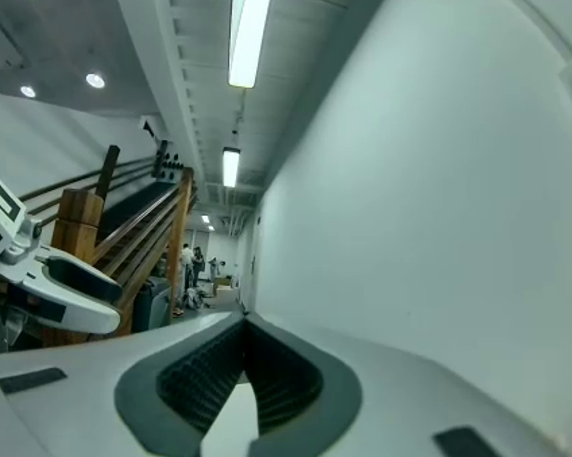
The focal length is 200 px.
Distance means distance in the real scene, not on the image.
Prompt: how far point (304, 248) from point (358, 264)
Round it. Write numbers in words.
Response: Sixty-one centimetres

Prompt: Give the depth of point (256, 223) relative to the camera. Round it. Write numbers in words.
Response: Three hundred fifty-eight centimetres

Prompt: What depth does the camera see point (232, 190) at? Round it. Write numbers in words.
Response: Three hundred sixty-seven centimetres

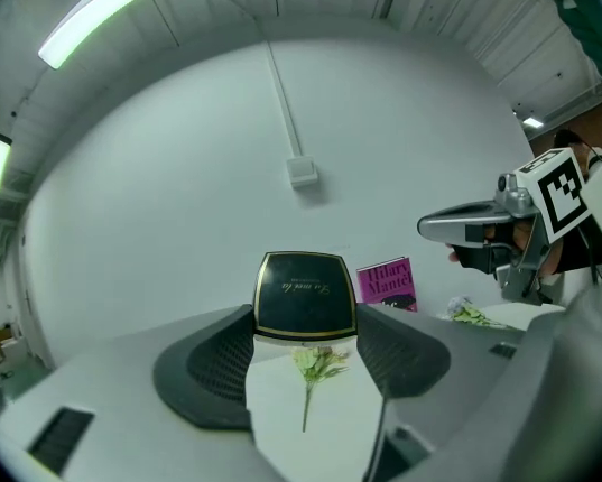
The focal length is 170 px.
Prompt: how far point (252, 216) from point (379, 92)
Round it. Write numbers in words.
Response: Seventy-four centimetres

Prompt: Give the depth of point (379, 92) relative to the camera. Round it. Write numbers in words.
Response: Fifty-two centimetres

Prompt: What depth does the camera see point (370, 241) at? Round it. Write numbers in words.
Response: Fifty-two centimetres

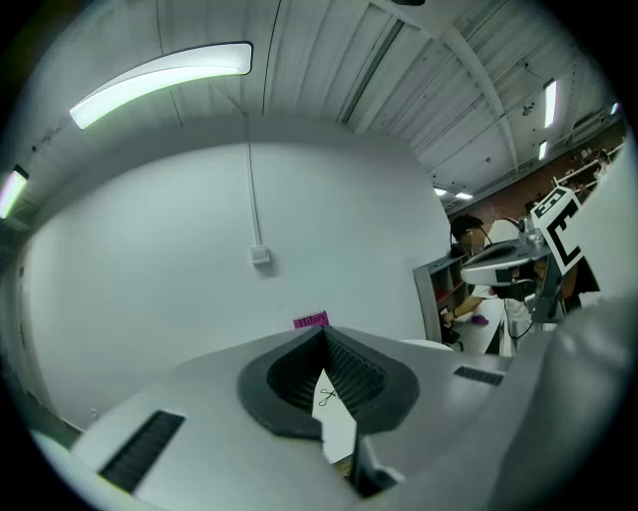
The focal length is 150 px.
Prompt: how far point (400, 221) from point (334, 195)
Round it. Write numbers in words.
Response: Fifty-seven centimetres

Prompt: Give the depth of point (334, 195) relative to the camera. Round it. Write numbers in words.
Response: Ninety-four centimetres

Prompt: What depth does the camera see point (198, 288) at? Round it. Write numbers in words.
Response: Fifty-nine centimetres

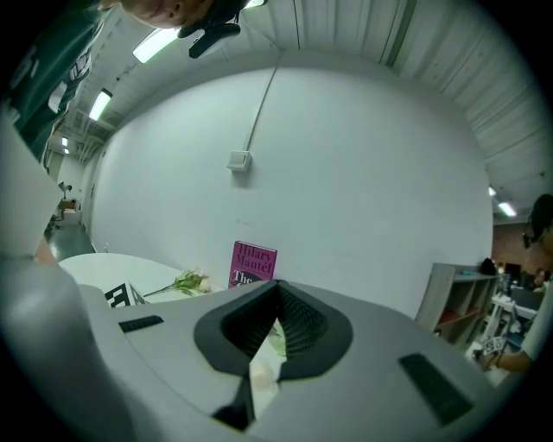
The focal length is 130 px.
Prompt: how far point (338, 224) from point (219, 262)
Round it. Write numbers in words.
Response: Fifty-three centimetres

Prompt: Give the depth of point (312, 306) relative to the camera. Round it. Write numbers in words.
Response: Seven centimetres

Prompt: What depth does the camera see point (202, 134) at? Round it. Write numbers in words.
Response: Sixty-three centimetres

